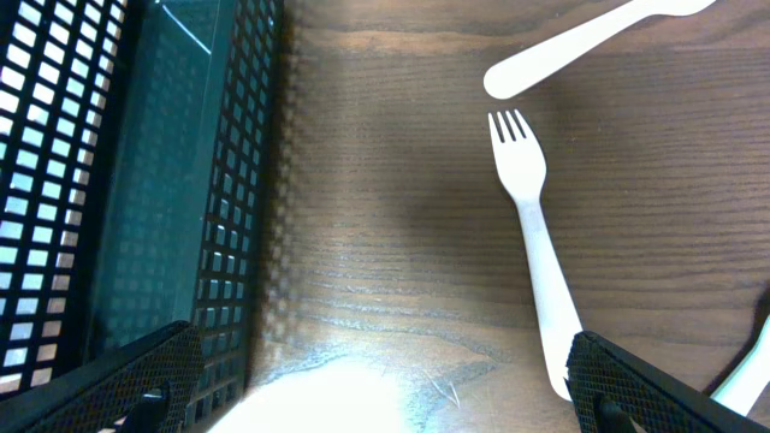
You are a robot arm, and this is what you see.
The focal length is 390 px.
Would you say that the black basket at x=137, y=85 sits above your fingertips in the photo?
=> Yes.
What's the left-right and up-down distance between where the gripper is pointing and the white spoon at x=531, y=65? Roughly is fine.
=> Slide 9 centimetres to the right and 6 centimetres up.
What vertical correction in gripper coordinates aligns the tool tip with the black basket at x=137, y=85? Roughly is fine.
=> The gripper's vertical error to the black basket at x=137, y=85, expressed in its own frame, is 4 centimetres up.
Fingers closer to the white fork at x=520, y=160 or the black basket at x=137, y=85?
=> The white fork.
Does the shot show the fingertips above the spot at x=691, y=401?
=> Yes.
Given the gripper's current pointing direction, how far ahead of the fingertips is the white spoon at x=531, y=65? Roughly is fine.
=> It's 18 centimetres.
